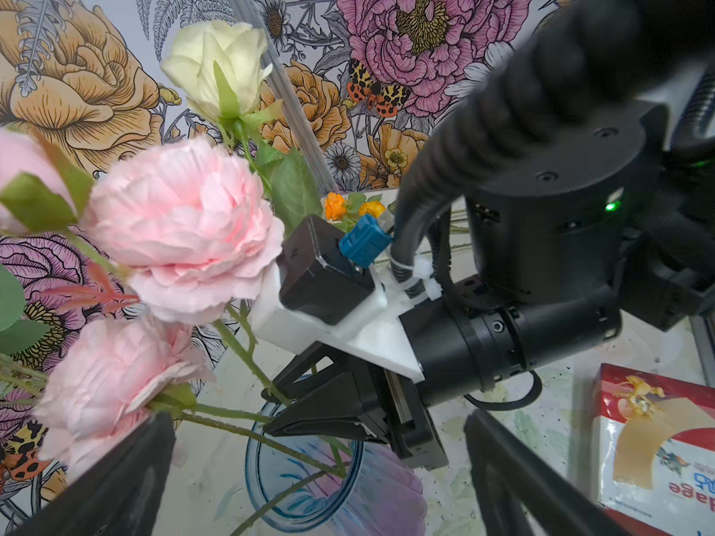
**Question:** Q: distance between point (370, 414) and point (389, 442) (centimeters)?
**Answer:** ~2.3 centimeters.

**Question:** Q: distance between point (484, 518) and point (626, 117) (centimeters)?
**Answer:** ~13.5 centimeters.

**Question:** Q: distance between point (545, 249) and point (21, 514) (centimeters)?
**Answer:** ~70.0 centimeters.

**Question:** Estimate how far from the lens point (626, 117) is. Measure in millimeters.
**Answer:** ~120 millimeters.

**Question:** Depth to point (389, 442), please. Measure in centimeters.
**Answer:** ~17.0 centimeters.

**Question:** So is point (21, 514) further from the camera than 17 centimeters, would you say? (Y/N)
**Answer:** Y.

